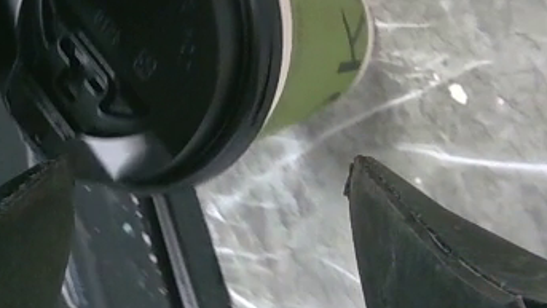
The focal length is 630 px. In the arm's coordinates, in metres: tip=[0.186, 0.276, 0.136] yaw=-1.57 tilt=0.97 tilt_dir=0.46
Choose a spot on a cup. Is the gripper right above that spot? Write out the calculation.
Cup: pixel (149, 59)
Where the gripper would land: (241, 162)
Offset right in the picture ~ -0.018 m
Offset up in the picture ~ 0.026 m
Picture right, in the arm's axes = (cos(yaw), sin(yaw)) = (cos(-1.57), sin(-1.57)) = (0.001, -1.000)
Picture up, in the arm's axes = (-sin(yaw), cos(yaw)) = (1.000, 0.001)
Move = offset right * picture right + offset up * picture up = -0.018 * (0.001, -1.000) + 0.026 * (1.000, 0.001) = (0.026, 0.018) m
Target = tip + move = (0.186, 0.276) + (0.026, 0.018) = (0.212, 0.294) m
Length of the move = sqrt(0.026**2 + 0.018**2) = 0.032 m
Lined up (within 0.02 m)? 0.032 >= 0.02, so no
